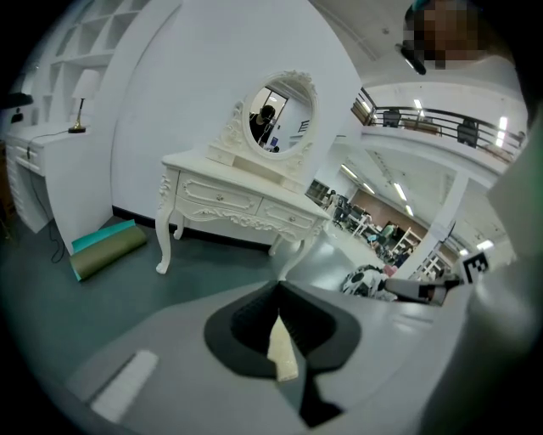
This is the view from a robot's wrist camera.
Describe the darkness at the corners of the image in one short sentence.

The corners fade to black, as in a wide fisheye lens view.

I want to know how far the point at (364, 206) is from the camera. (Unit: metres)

5.46

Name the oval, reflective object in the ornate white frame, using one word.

Mirror

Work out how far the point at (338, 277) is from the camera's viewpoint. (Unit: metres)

1.60

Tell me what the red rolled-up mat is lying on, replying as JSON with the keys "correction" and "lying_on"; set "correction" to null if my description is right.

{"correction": "The rolled-up mat is green, not red.", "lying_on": "floor"}

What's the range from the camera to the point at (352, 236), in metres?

4.59

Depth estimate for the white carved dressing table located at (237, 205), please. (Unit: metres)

0.61

